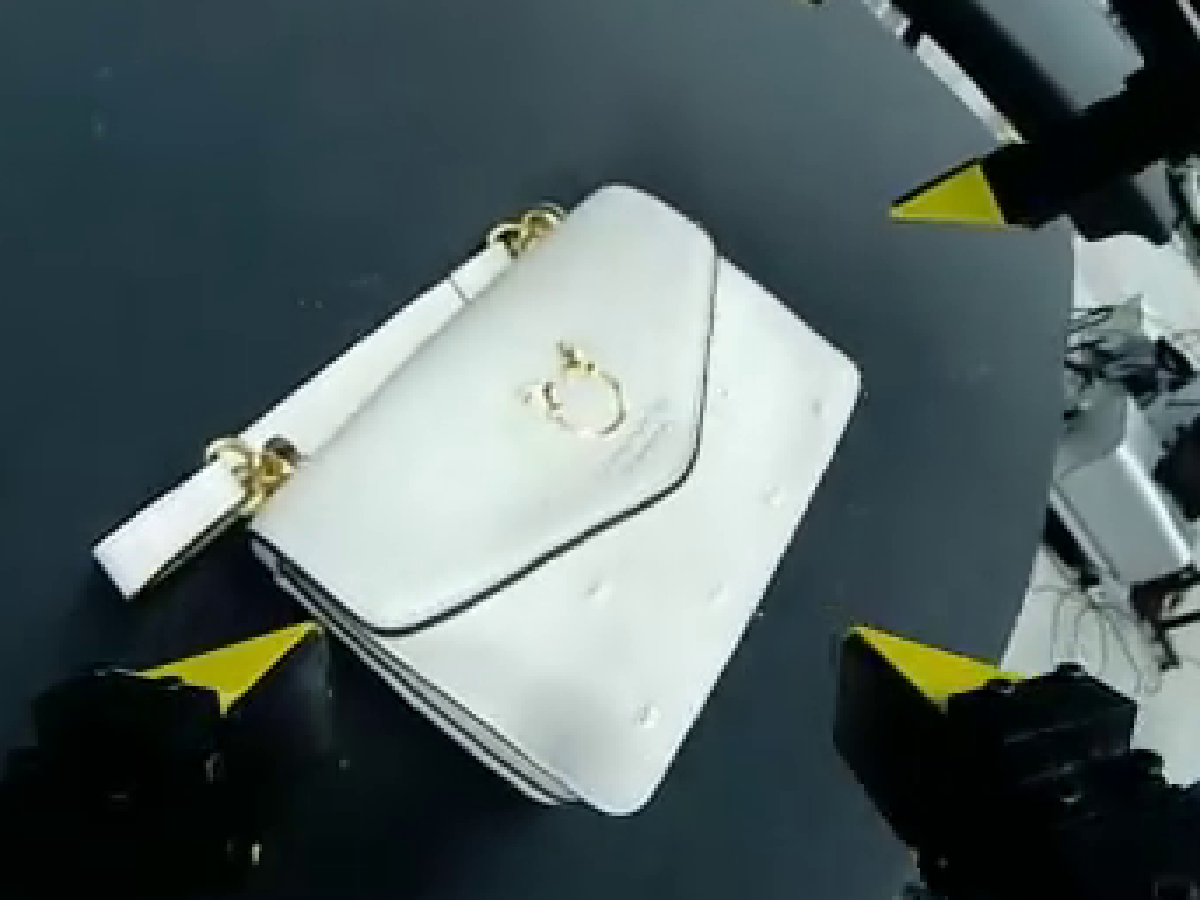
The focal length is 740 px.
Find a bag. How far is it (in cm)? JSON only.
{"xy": [540, 488], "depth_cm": 22.2}
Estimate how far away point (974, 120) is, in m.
0.620
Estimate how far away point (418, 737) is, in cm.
22.5
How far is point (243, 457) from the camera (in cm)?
21.1
